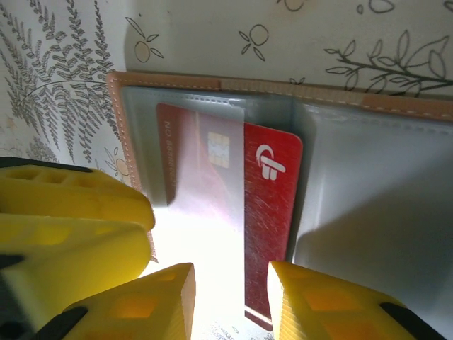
Counting only the direction the gripper points, the red credit card at <272, 151> is ahead of the jaw tips by 0.7 centimeters.
With respect to the gripper tips, the lateral displacement of the red credit card at <272, 151> is 1.2 centimeters to the right.
Relative to where the jaws point in the wrist view, the red credit card at <272, 151> is 4.2 centimeters up.
